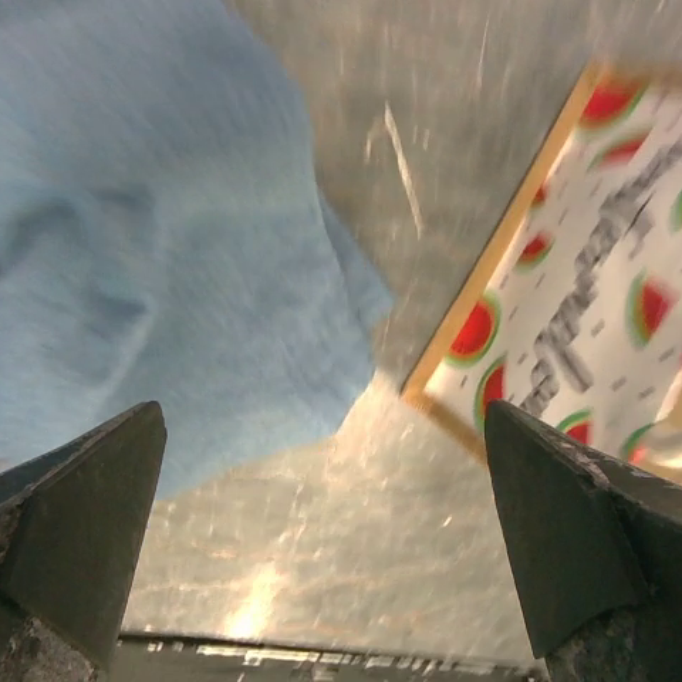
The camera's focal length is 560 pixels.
Relative to my fingers, the plain blue cloth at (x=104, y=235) is on my left.
The range from the camera to the plain blue cloth is 21.4 centimetres.
